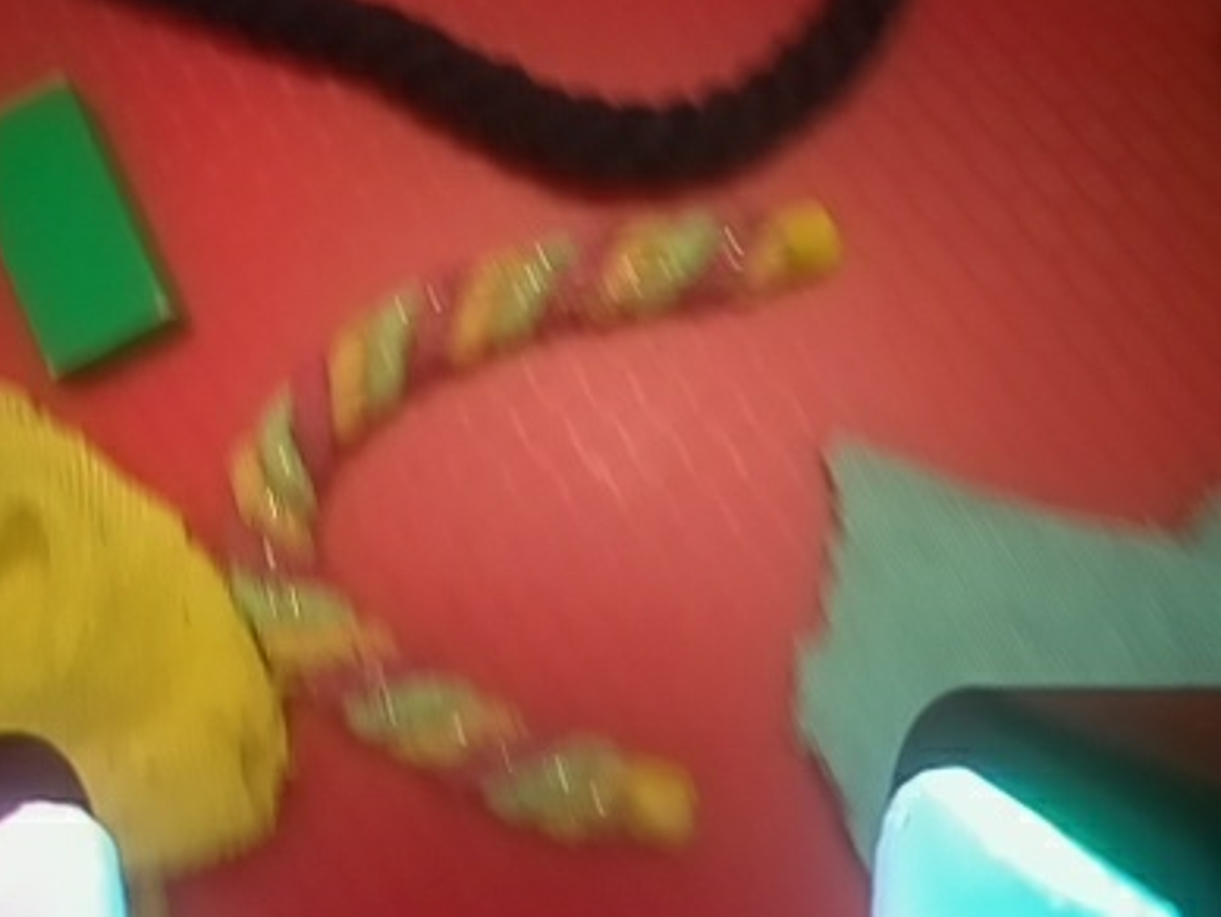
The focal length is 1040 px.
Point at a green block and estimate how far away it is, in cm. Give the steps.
Location: (73, 252)
Edges: (0, 256), (128, 196)
Span in pixels = sqrt((128 - 0)^2 + (256 - 196)^2) = 141 px
Physical span: about 3.1 cm
Depth = focal length * physical span / span in pixels = 1040 * 3.1 / 141 = 22.9 cm
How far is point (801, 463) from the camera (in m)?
0.215
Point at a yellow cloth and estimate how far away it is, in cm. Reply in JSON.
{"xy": [54, 607], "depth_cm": 19.9}
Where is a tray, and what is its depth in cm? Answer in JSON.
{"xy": [1100, 303], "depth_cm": 21.6}
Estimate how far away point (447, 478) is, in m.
0.218
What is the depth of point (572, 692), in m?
0.210
